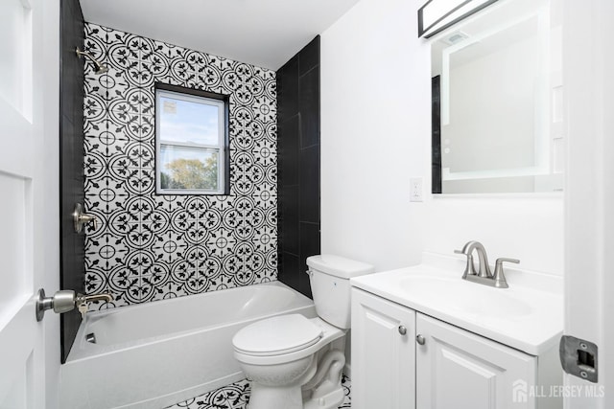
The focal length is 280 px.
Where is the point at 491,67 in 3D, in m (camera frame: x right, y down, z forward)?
(0.77, -0.57, 1.19)

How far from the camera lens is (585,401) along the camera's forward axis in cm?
39

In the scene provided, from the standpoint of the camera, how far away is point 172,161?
2.40 metres

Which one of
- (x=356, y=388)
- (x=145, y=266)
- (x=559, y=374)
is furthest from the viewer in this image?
(x=145, y=266)

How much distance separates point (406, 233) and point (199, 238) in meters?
1.71

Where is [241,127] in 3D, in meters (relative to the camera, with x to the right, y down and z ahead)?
(-0.60, -0.70, 2.59)

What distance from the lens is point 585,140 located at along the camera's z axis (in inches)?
15.0

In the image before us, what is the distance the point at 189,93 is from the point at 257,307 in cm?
197

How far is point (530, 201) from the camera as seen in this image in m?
1.06

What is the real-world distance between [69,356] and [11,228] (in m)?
1.43

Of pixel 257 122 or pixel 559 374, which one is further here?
pixel 257 122

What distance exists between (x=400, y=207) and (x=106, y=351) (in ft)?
5.82

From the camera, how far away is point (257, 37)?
2.21 meters

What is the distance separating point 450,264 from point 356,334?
54 cm

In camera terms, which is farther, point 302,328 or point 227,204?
point 227,204

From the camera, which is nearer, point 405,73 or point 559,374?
point 559,374

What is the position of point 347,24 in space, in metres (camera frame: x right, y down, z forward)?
(0.28, -1.22, 1.92)

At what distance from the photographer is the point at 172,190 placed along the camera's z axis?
7.80 feet

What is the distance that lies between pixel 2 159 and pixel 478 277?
140cm

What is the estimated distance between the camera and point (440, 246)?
135 centimetres

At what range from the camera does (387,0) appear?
1.61m

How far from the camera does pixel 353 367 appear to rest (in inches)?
46.6

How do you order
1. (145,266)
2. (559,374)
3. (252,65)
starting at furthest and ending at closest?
(252,65), (145,266), (559,374)
